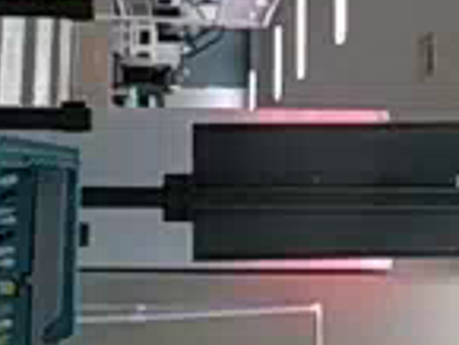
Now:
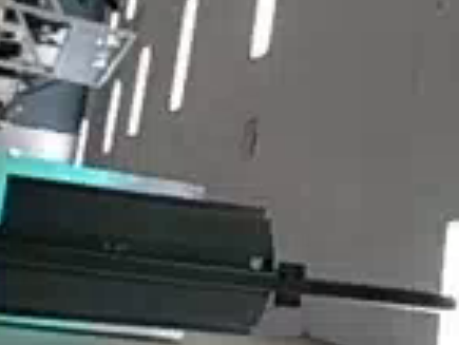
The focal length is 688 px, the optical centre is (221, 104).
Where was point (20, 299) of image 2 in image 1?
[225, 243]
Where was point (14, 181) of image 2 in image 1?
[199, 129]
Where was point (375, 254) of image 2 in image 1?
out of view
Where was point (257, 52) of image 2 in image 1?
out of view
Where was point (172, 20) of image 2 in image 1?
out of view
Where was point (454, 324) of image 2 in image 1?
out of view
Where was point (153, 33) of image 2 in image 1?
out of view
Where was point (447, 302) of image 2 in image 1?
out of view
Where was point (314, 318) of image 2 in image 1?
out of view
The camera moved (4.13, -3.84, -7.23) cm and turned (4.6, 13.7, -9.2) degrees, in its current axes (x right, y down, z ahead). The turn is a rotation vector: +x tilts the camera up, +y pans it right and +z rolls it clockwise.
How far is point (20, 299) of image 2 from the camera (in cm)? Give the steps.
Match in image 1: (225, 243)
Lens distortion: small
Without the rotation = (225, 243) rotated by (-4.6, -13.7, 9.2) degrees = (28, 292)
Parallax in x = 28 - 20 = 8 px, too small to triangulate
Depth by eye: about 166.9 cm
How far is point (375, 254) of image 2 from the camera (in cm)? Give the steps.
Match in image 1: out of view, so can't triangulate
Depth by eye: about 290.3 cm
